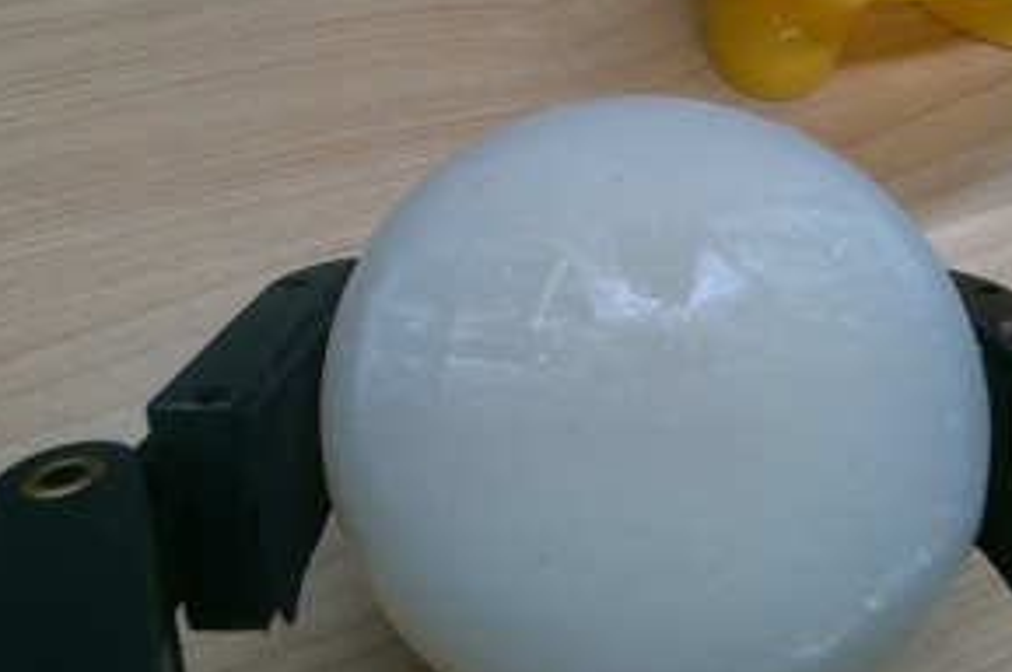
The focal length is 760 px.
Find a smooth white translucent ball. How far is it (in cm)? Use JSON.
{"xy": [653, 407], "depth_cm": 6.7}
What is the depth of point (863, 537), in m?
0.07
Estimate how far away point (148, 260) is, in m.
0.14
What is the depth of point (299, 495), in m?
0.08
